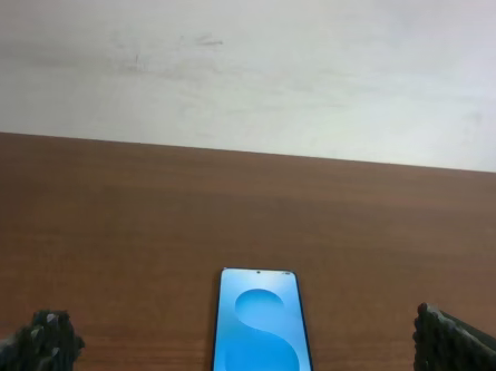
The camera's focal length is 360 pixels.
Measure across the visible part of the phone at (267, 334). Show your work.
Physical size ≈ 7.3 cm
Opposite edges: (215, 334), (305, 334)
Size in pixels = 305 - 215 = 90 px
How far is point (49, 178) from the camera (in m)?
0.48
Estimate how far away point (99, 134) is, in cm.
61.0
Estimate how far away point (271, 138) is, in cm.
61.5
